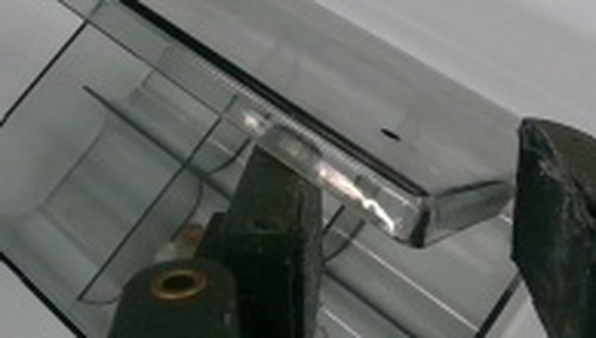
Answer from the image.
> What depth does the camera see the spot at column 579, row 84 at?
About 23.2 cm
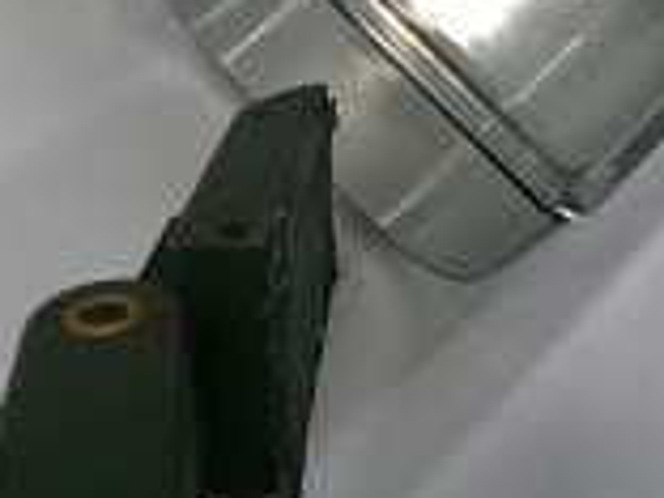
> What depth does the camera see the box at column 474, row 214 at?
About 12.7 cm
